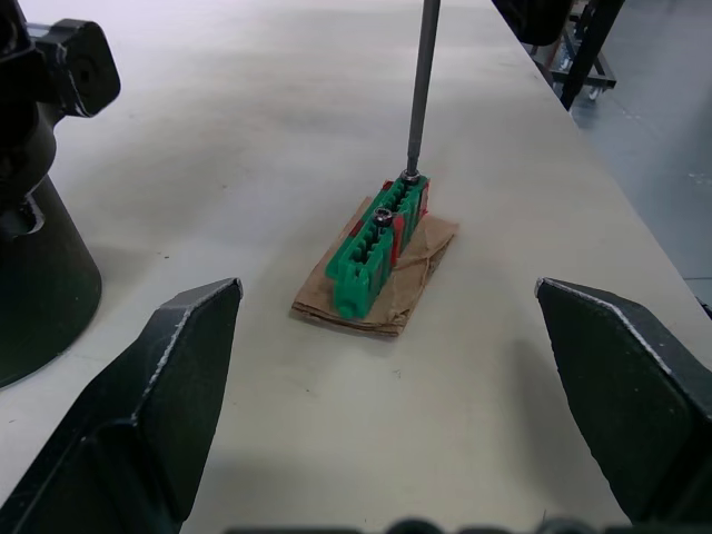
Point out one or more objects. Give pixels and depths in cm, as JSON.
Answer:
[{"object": "small green block", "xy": [377, 250], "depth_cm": 10.1}]

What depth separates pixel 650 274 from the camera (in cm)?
12.0

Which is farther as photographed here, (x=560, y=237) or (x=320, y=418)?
(x=560, y=237)

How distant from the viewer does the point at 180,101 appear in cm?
18.2

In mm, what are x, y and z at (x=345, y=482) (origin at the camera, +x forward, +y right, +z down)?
(80, -2, 41)

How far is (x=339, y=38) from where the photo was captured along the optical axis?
239mm

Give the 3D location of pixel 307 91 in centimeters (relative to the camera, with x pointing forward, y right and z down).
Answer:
(19.1, -2.2, -7.6)

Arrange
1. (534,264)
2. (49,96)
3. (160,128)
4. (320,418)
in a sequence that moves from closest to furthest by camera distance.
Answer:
(49,96), (320,418), (534,264), (160,128)

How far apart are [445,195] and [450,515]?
94 mm

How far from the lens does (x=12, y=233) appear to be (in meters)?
0.078

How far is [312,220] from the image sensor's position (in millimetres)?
131

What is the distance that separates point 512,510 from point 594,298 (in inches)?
1.62

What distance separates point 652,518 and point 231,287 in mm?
86

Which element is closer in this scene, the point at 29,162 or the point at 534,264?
the point at 29,162

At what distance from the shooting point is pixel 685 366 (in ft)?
0.201

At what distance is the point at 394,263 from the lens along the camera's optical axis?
0.112 meters

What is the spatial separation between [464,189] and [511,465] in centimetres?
8.8

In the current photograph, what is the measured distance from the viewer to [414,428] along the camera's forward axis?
0.088 meters
